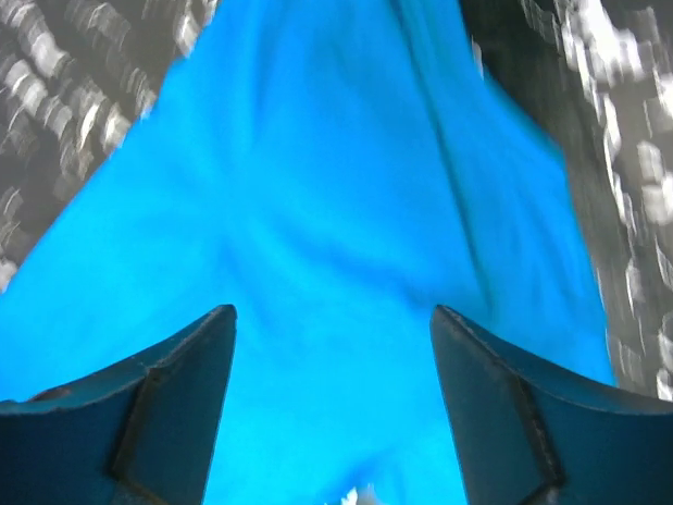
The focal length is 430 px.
Is the spot at pixel (293, 366) or is the spot at pixel (349, 148) the farther one from the camera? Reply in plain English.
the spot at pixel (293, 366)
What's the camera's distance to the spot at pixel (140, 31)? Reply in plain English.
I'd say 26.5 centimeters.
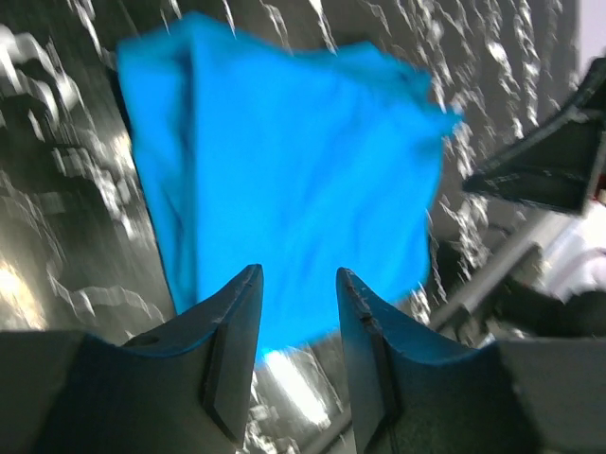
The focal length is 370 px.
Is the spot at pixel (280, 23) or is the spot at pixel (422, 25) the farther one from the camera? Reply in plain English.
the spot at pixel (422, 25)
What's the camera's distance to the spot at pixel (480, 71)? Reply in plain English.
I'd say 38.0 centimeters.
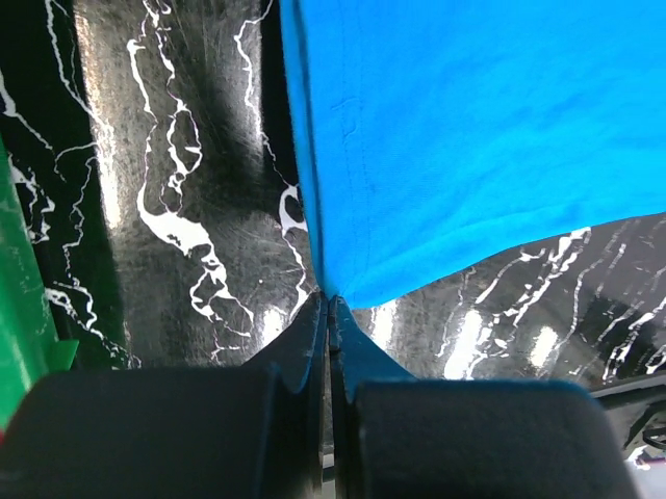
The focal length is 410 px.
Is the spot at pixel (649, 238) or is the spot at pixel (208, 188) the farther one from the camera? Reply in plain English.
the spot at pixel (649, 238)
What's the camera's distance to the spot at pixel (134, 363)? Reply in plain English.
I'd say 19.1 centimeters.
